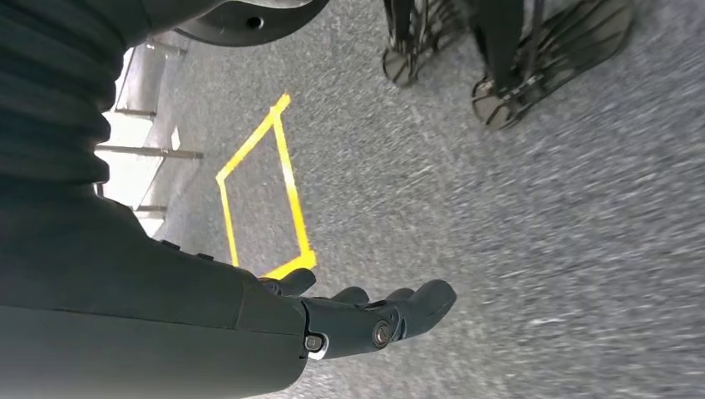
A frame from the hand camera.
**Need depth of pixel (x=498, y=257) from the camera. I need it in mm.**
284

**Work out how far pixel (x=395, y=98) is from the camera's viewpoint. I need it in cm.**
36.5

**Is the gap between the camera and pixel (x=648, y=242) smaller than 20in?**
yes

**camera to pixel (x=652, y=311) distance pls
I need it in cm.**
21.4

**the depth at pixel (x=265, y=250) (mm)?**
561

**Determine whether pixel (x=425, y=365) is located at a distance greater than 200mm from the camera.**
yes

